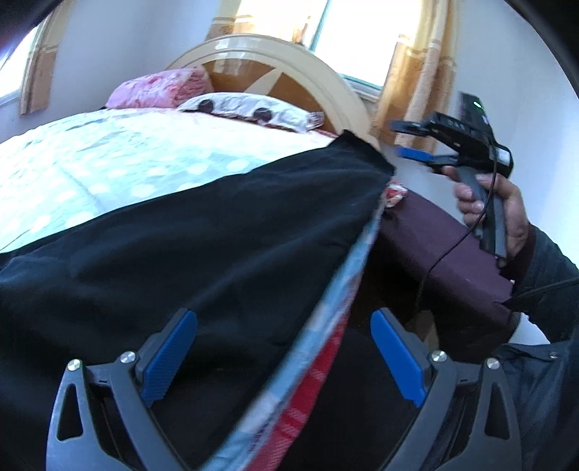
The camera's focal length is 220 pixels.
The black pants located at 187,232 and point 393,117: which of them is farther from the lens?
Point 393,117

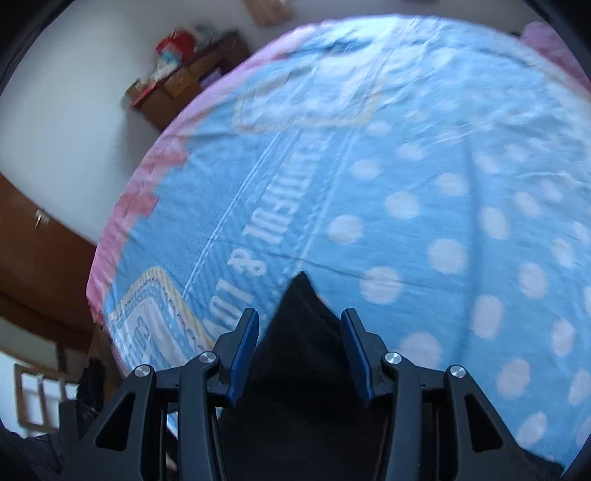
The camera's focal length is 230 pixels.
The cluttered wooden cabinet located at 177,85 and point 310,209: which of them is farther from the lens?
The cluttered wooden cabinet located at 177,85

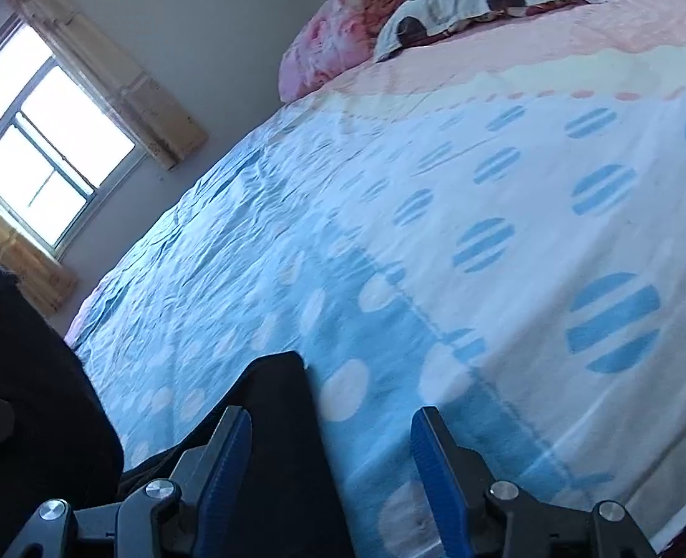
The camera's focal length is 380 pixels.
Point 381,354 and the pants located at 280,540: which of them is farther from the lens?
Point 381,354

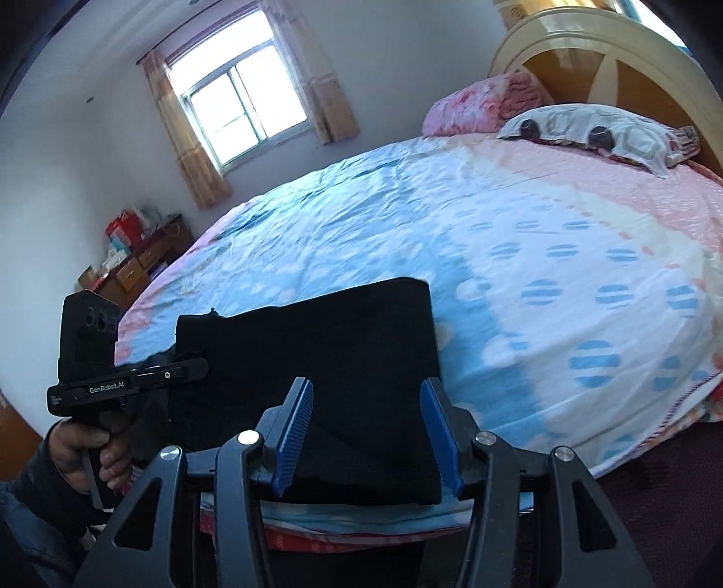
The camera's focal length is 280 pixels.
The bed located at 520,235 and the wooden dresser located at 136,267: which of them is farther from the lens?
The wooden dresser

